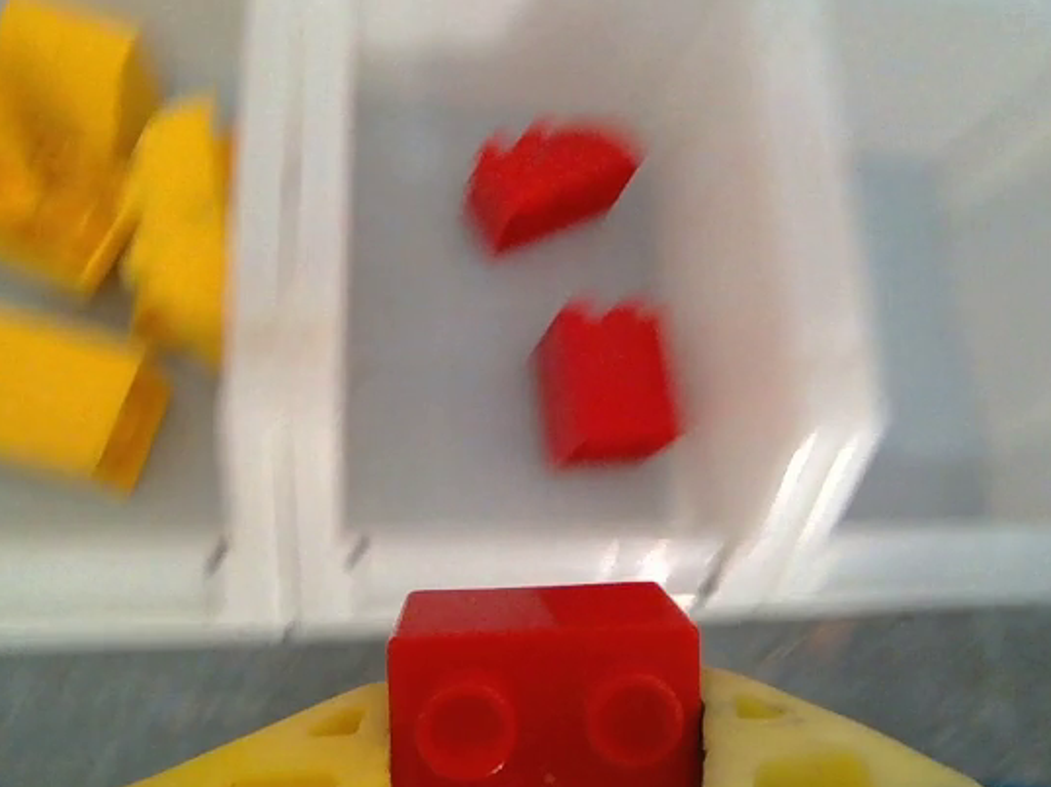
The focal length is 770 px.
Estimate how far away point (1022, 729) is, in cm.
25.6
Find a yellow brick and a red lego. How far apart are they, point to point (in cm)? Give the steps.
Yellow brick: pixel (38, 393), depth ~ 17.8 cm
Red lego: pixel (546, 705), depth ~ 7.6 cm
Offset in the image plane ~ 12.4 cm
Depth offset = 17.8 - 7.6 = 10.2 cm
Total distance = sqrt(offset in the image plane**2 + depth offset**2) = sqrt(12.4**2 + 10.2**2) = 16.1 cm
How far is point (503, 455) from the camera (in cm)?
23.3
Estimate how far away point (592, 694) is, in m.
0.076
